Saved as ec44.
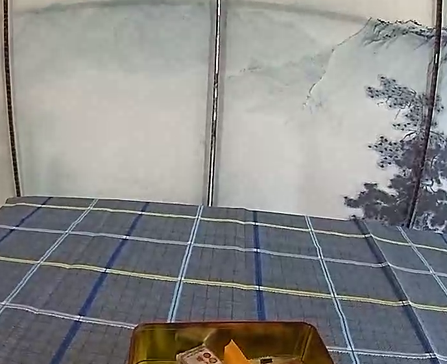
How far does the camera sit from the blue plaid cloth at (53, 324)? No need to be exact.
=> 39 centimeters
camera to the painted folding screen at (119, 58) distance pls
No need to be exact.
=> 84 centimeters
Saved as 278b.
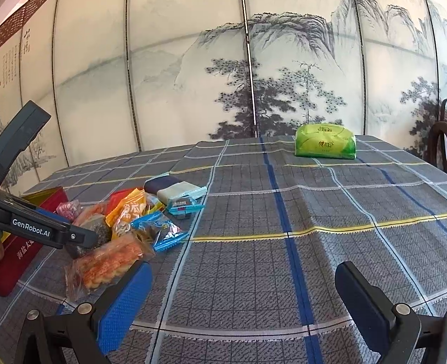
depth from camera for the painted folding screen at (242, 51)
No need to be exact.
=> 70 centimeters
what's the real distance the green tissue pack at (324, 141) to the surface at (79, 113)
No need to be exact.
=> 105 centimeters
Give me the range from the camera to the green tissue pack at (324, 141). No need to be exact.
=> 41 centimeters
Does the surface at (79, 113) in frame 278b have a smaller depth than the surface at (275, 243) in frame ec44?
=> no
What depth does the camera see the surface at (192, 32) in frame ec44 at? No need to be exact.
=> 83 centimeters
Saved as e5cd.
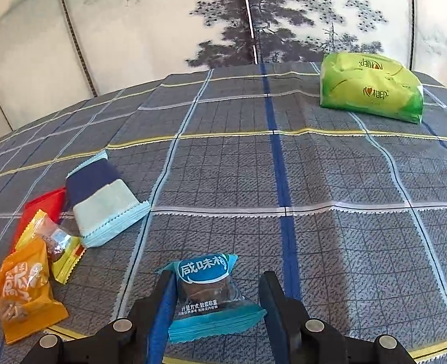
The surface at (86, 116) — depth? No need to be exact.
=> 44 centimeters
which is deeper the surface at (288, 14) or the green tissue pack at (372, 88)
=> the surface at (288, 14)
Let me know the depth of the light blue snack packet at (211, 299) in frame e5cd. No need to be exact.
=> 10 centimeters
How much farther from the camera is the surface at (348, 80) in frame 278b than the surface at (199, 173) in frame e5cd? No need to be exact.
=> 49 centimeters
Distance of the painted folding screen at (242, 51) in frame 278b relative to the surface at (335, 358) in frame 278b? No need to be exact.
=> 85 centimeters
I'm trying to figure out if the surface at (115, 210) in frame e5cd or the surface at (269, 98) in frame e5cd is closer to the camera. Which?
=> the surface at (115, 210) in frame e5cd
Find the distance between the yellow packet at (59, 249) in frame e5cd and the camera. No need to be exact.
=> 16 centimeters
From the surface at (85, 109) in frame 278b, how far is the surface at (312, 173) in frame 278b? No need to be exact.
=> 101 centimeters
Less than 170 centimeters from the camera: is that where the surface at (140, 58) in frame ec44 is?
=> yes
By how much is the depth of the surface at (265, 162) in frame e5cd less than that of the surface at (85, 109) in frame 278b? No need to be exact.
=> 62 centimeters
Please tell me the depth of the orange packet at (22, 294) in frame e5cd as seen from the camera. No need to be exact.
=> 12 centimeters
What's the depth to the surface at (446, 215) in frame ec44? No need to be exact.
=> 92 centimeters
